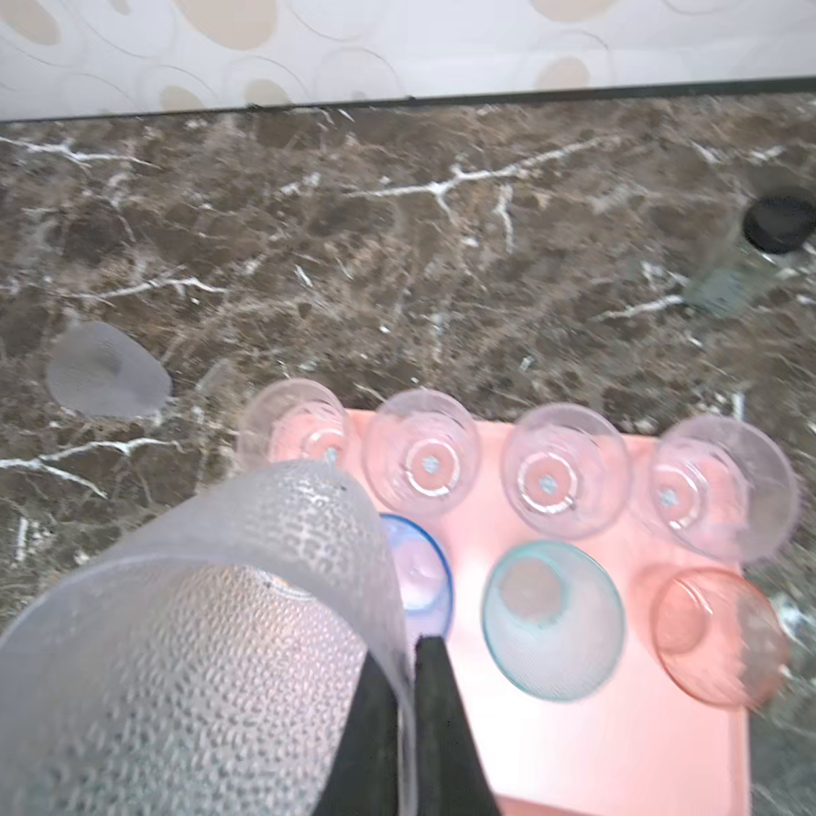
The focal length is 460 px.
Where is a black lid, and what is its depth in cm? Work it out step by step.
Position in the image: (782, 219)
Endpoints: (759, 197), (804, 242)
Size in the image = √((804 − 759)² + (242 − 197)²) = 64 px
Actual size ≈ 3.9 cm
Depth = focal length × actual size ÷ size in the image = 460 × 3.9 ÷ 64 = 28.0 cm
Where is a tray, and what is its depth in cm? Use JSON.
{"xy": [632, 749], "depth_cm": 33.2}
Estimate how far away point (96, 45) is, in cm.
50.3
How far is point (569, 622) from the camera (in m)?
0.26
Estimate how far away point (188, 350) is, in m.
0.47
